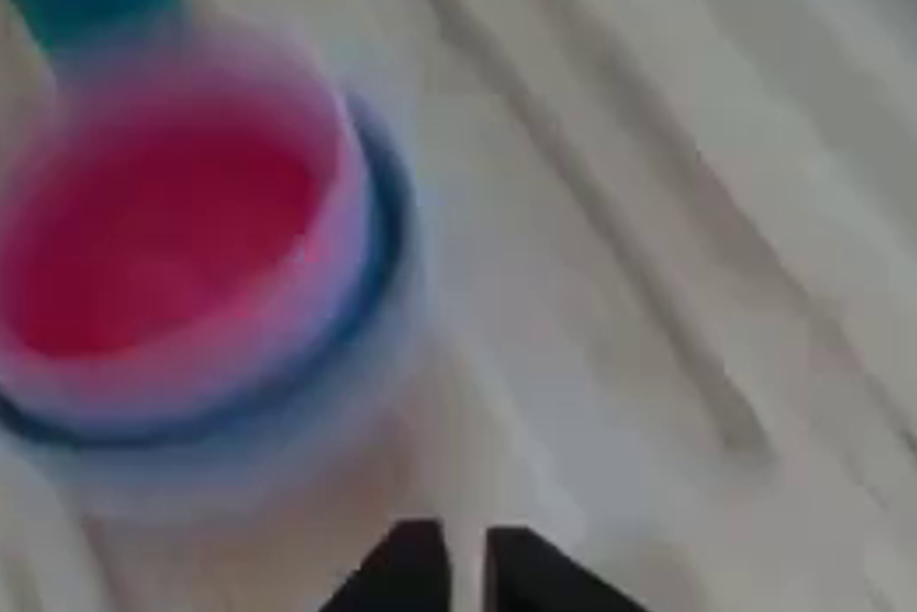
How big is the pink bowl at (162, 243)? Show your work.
Actual size ~ 15.5 cm
Edge pixels: (37, 408), (303, 60)
Apparent size = sqrt((303 - 37)**2 + (408 - 60)**2) = 438 px
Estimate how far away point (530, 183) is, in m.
0.517
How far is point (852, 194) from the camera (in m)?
0.482
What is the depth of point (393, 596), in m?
0.087
